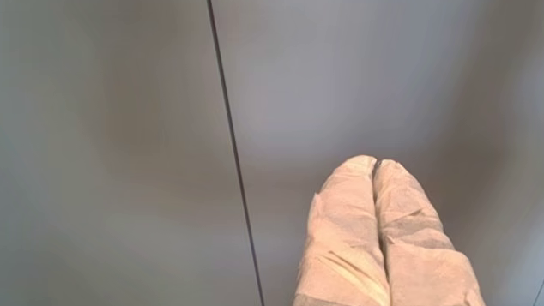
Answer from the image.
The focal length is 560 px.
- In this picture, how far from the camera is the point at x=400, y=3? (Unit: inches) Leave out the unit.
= 22.8
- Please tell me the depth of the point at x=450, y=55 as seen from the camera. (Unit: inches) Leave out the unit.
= 24.3
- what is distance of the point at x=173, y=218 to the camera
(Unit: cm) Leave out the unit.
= 79.9
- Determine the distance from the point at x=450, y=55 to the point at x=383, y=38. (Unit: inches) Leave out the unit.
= 3.1
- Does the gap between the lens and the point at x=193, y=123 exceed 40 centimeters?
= Yep
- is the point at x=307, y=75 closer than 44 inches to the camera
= Yep
